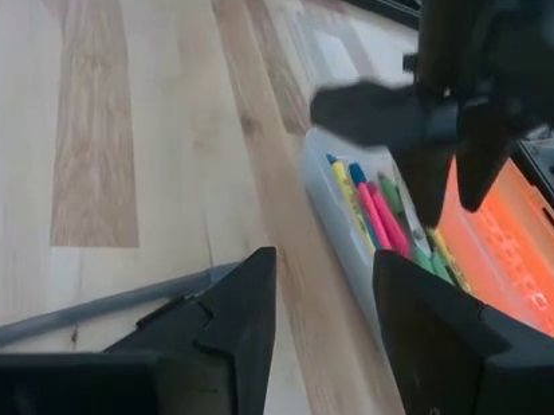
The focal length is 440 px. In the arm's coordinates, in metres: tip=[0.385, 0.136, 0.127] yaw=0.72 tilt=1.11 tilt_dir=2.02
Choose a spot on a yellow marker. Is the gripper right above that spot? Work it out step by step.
Yellow marker: pixel (345, 186)
Spot straight below the gripper: (163, 397)
Gap right in the picture ≈ 0.106 m
Gap up in the picture ≈ 0.159 m
Picture right, in the arm's axes = (cos(yaw), sin(yaw)) = (cos(0.72), sin(0.72)) = (0.752, 0.659)
Picture up, in the arm's axes = (-sin(yaw), cos(yaw)) = (-0.659, 0.752)
Move = gap right * picture right + gap up * picture up = 0.106 * (0.752, 0.659) + 0.159 * (-0.659, 0.752) = (-0.025, 0.189) m
Target = tip + move = (0.385, 0.136) + (-0.025, 0.189) = (0.360, 0.325) m
Distance to move = sqrt((-0.025)^2 + 0.189^2) = 0.191 m
Lined up (within 0.02 m)? 0.191 >= 0.02, so no
